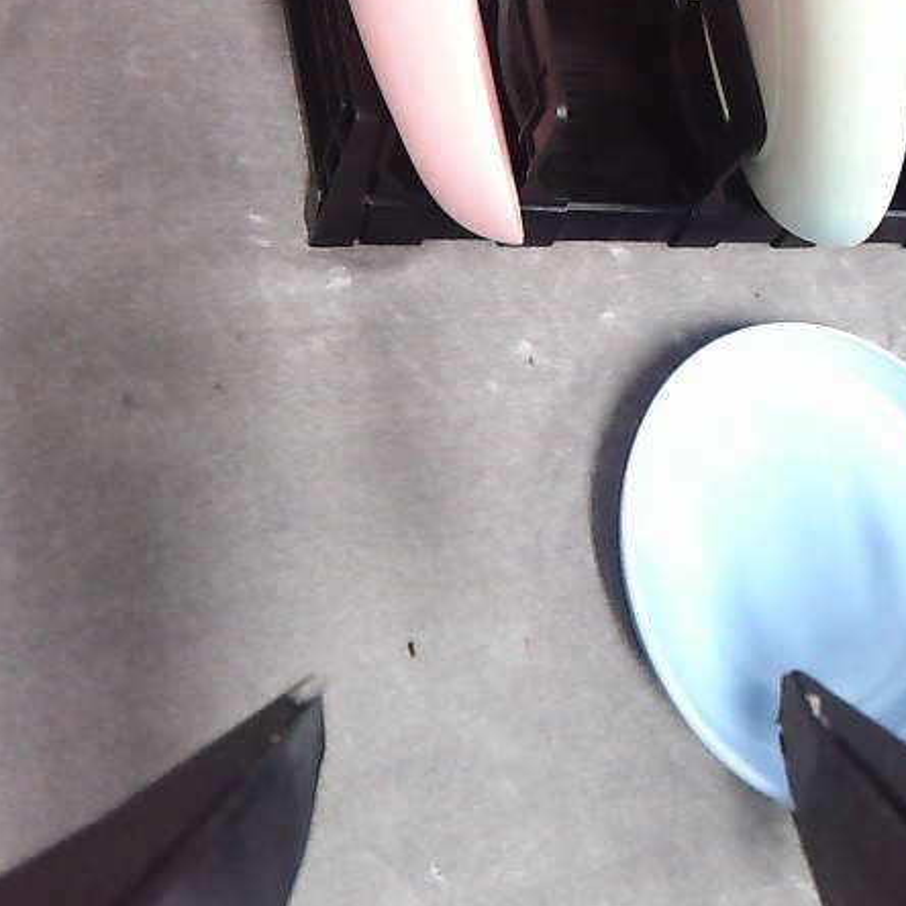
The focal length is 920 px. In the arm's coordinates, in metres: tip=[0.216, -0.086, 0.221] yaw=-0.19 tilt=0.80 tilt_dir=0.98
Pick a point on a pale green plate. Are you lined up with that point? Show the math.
Pale green plate: pixel (825, 96)
Where the gripper would land if lowered straight down: (325, 780)
Gap right in the image ≈ 0.115 m
Gap up in the image ≈ 0.198 m
Image right, in the arm's axes = (cos(yaw), sin(yaw)) = (cos(-0.19), sin(-0.19)) = (0.982, -0.189)
Image up, in the arm's axes = (-sin(yaw), cos(yaw)) = (0.189, 0.982)
Move = gap right × image right + gap up × image up = 0.115 × (0.982, -0.189) + 0.198 × (0.189, 0.982) = (0.150, 0.173) m
New position = tip + move = (0.216, -0.086) + (0.150, 0.173) = (0.366, 0.087) m
Length of the move = √(0.150² + 0.173²) = 0.229 m
Lined up (within 0.02 m)? 0.229 ≥ 0.02, so no
